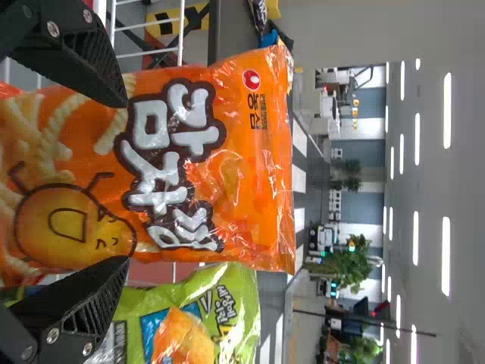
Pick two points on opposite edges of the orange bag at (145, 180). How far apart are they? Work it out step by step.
Physical size ~ 13.4 cm
Edges: (141, 72), (148, 261)
Apparent size = sqrt((148 - 141)**2 + (261 - 72)**2) = 189 px
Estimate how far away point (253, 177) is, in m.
0.203
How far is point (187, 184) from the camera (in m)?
0.195
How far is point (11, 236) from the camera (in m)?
0.197
